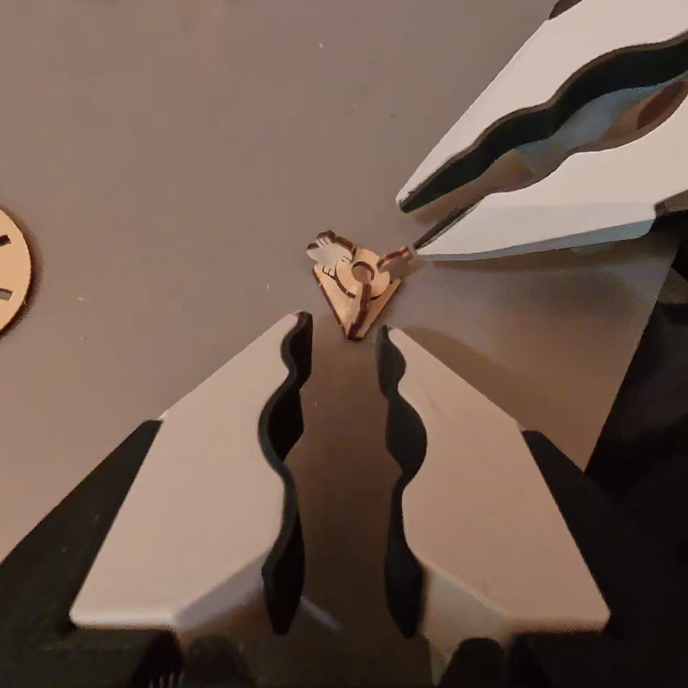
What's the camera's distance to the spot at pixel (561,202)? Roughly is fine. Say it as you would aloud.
Fourteen centimetres.
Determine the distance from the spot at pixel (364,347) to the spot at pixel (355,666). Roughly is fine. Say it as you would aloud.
Nine centimetres.
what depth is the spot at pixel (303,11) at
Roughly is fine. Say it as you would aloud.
Twenty-one centimetres.
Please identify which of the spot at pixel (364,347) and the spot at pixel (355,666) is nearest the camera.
The spot at pixel (355,666).
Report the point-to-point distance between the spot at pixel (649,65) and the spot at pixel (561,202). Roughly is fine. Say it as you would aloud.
Five centimetres.
